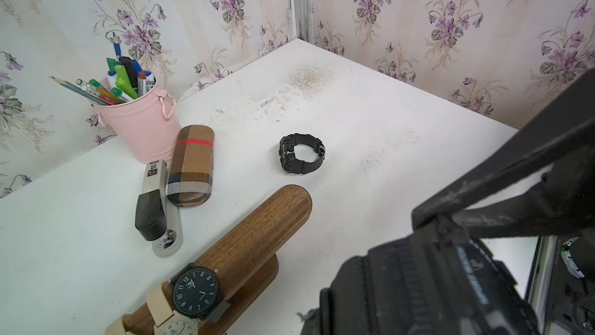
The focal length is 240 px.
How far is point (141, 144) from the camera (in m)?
0.404
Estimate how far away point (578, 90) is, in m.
0.081
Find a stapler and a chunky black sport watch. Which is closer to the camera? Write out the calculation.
Stapler: at (157, 217), depth ≈ 31.1 cm
Chunky black sport watch: at (295, 165), depth ≈ 40.5 cm
Compare the depths: 31.1 < 40.5
Answer: stapler
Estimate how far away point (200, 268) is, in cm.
23.6
